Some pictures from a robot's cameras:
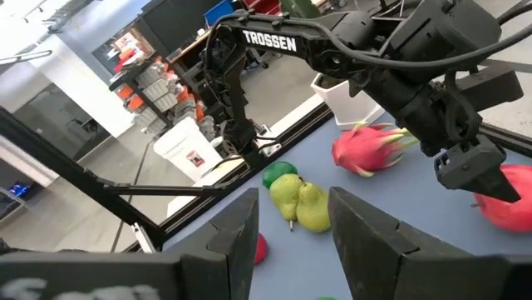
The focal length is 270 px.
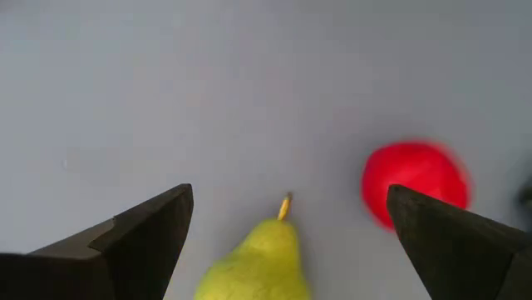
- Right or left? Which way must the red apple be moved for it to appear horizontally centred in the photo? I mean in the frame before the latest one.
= left
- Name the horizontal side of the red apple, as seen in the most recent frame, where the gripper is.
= left
